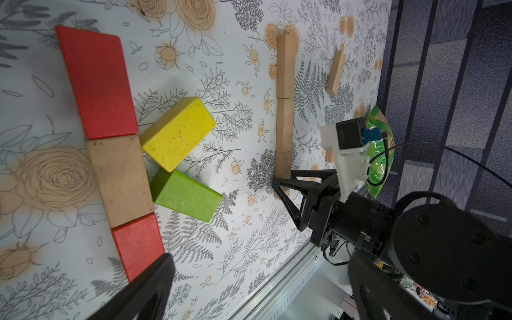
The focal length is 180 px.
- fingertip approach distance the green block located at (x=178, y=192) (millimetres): 65
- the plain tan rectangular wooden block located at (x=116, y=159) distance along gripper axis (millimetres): 46
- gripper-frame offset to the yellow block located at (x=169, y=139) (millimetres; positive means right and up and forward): -71, +36, +72
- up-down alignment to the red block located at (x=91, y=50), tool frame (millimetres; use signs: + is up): +94
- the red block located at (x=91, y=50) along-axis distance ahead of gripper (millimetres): 59
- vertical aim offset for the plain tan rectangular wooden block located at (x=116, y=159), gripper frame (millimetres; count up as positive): +33
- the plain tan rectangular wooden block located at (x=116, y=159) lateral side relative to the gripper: left
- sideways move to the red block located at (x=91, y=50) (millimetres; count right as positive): -98
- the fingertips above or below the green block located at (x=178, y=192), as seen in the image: below
